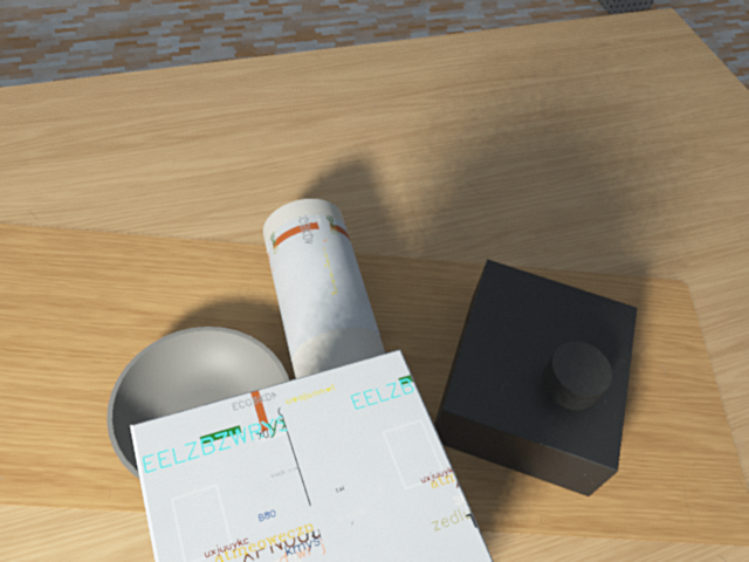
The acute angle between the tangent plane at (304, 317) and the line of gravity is 51°.
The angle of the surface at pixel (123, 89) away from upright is 90°.
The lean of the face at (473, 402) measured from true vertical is 90°.
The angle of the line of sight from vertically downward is 36°.
